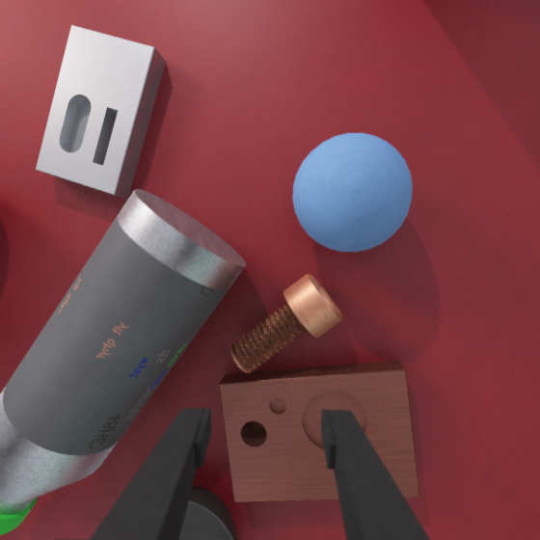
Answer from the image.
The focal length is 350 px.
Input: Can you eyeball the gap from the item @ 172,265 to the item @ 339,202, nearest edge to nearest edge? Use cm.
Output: 3.5
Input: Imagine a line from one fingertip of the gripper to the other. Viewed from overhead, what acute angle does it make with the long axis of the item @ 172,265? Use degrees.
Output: 54
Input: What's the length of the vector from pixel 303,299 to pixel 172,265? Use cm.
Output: 6.7
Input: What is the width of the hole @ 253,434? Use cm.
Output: 1.5
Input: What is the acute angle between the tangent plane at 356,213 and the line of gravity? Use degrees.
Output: 66
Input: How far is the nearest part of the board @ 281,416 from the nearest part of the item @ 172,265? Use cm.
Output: 2.8
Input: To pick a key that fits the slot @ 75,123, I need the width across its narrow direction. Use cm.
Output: 1.5
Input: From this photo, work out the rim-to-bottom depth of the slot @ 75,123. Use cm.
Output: 0.8
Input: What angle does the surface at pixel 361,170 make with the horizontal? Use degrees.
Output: 10
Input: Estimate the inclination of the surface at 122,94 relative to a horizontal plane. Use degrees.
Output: 0
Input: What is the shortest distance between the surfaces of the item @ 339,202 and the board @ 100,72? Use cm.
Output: 10.1
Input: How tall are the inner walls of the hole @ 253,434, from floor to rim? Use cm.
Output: 1.4
